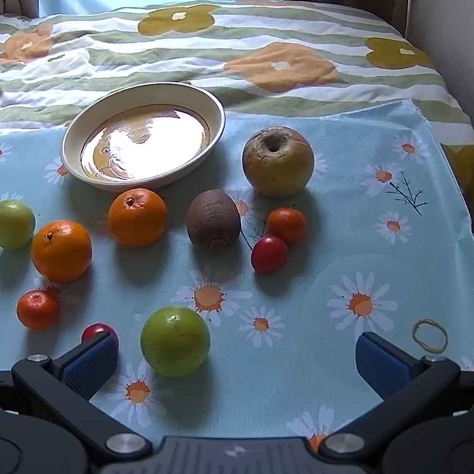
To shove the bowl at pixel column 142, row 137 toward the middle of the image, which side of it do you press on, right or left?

left

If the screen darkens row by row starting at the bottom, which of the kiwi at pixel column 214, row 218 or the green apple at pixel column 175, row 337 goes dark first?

the green apple

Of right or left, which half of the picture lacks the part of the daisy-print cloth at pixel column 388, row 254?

left

